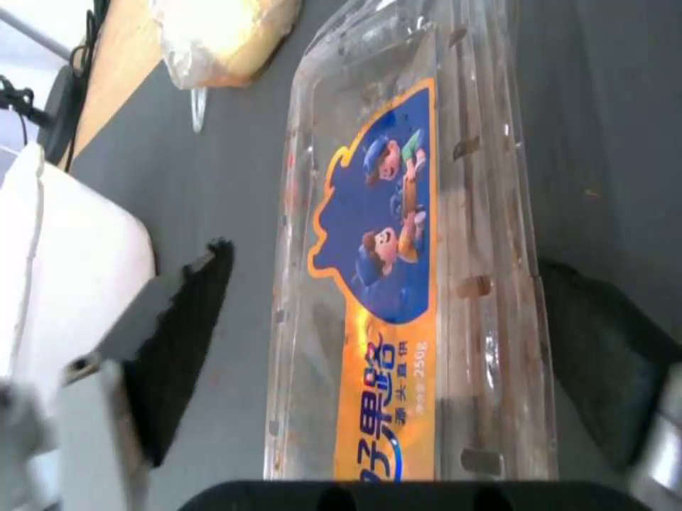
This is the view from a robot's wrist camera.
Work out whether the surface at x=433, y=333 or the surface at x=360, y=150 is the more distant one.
the surface at x=360, y=150
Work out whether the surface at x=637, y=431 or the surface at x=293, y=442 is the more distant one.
the surface at x=293, y=442
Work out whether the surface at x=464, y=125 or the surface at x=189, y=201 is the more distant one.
the surface at x=189, y=201
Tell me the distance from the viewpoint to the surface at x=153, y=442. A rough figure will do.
around 74 millimeters
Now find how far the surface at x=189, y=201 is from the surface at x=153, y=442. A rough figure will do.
around 232 millimeters
